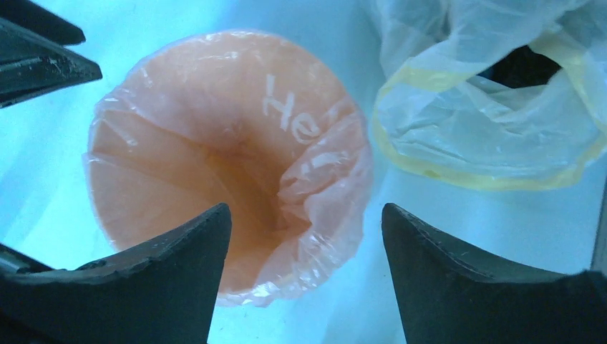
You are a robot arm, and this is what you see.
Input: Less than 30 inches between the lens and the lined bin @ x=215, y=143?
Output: Yep
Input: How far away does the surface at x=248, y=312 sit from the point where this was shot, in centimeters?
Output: About 45.6 centimeters
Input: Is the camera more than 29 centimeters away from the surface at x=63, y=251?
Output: Yep
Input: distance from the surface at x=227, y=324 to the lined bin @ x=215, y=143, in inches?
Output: About 10.7 inches
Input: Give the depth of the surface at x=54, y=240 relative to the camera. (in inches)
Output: About 19.1 inches
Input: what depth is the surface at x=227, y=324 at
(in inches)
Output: About 17.8 inches
